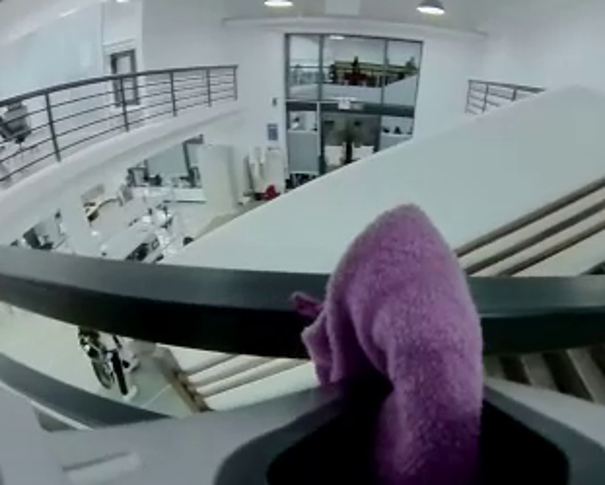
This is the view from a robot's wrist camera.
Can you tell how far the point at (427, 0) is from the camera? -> Looks like 3967 millimetres.
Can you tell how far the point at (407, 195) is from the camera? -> Looks like 1540 millimetres.
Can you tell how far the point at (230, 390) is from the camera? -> Looks like 2887 millimetres.
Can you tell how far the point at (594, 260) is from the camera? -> Looks like 1257 millimetres.
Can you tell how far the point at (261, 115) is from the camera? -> Looks like 7531 millimetres.
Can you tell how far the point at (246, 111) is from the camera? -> Looks like 7548 millimetres.
